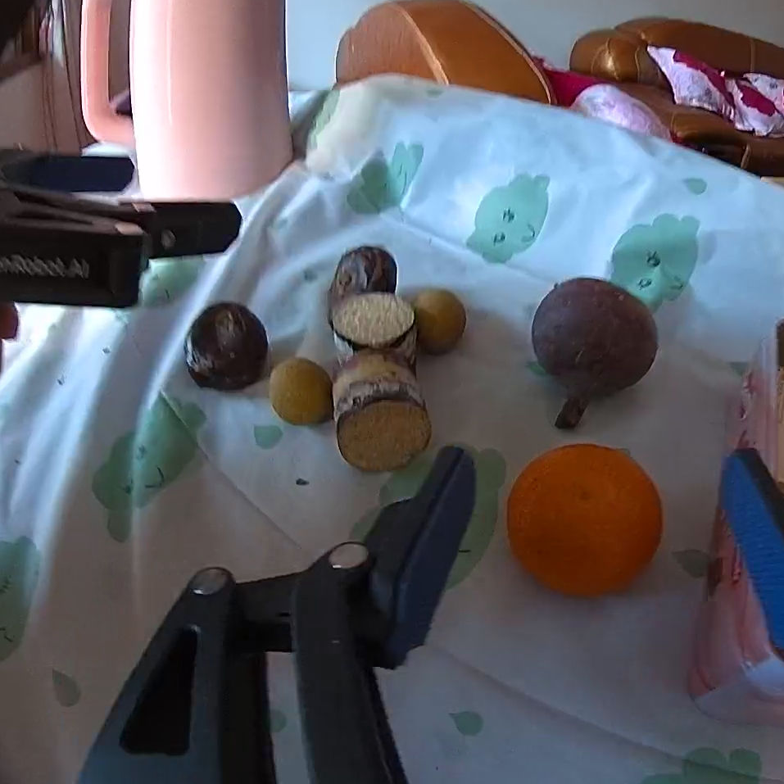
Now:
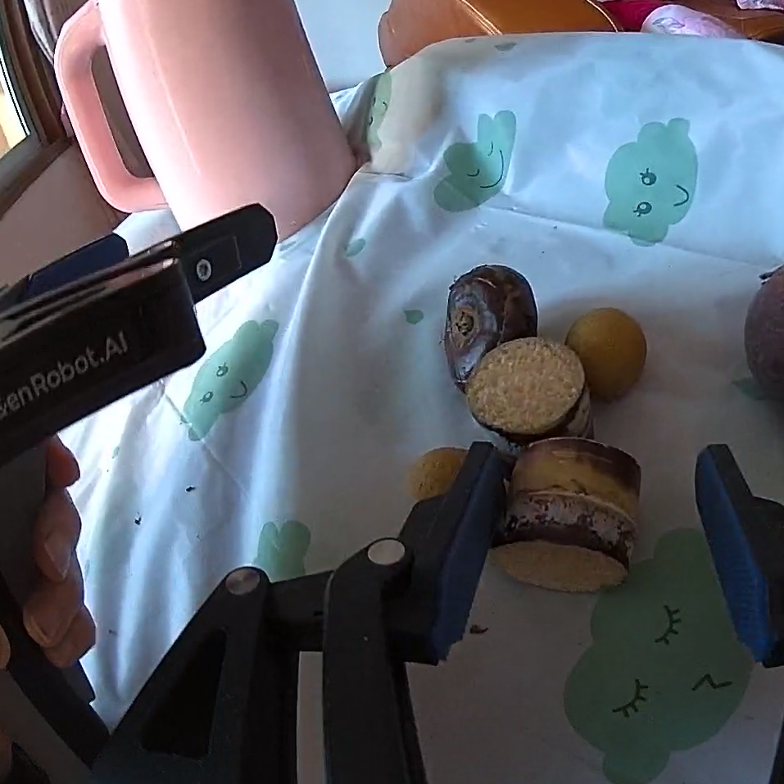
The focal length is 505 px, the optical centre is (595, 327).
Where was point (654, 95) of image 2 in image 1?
[531, 153]
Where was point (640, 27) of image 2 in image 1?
[572, 101]
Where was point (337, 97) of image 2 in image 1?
[293, 97]
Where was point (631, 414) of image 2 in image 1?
[444, 366]
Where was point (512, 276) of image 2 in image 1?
[385, 254]
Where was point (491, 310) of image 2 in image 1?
[365, 272]
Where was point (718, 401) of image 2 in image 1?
[509, 370]
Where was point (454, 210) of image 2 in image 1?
[360, 212]
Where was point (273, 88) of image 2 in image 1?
[249, 76]
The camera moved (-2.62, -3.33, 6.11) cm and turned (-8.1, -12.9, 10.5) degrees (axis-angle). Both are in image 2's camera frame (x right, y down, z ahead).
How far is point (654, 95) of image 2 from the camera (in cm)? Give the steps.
Same point in image 1: (531, 153)
Lens distortion: too large to triangulate
Depth ≈ 22.4 cm
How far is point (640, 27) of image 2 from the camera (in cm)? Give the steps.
Same point in image 1: (572, 101)
Lens distortion: too large to triangulate
Depth ≈ 113.2 cm
